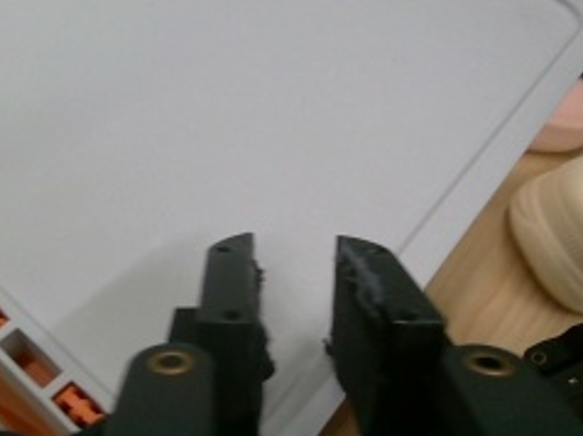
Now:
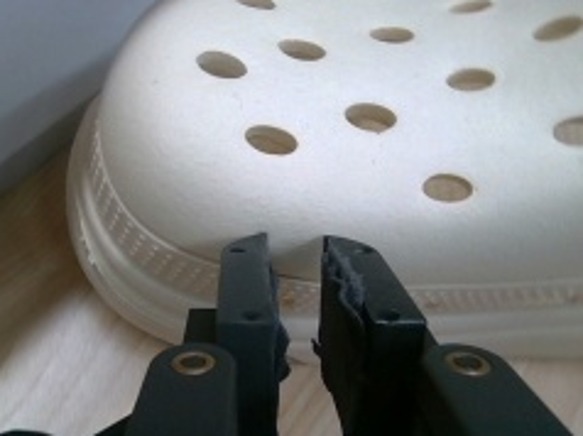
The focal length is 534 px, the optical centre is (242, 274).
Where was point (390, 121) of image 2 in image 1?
hidden
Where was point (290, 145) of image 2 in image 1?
hidden
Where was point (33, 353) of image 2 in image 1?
out of view
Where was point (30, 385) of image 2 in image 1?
out of view
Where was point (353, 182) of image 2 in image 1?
out of view
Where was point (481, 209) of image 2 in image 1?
out of view
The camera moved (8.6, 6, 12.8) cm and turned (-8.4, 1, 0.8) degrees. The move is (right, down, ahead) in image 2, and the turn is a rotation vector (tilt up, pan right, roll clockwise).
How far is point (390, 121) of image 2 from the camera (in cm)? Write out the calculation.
Same point in image 1: hidden, so can't triangulate
Estimated depth ≈ 10.7 cm
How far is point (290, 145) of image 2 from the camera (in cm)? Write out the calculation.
Same point in image 1: hidden, so can't triangulate
Estimated depth ≈ 10.3 cm
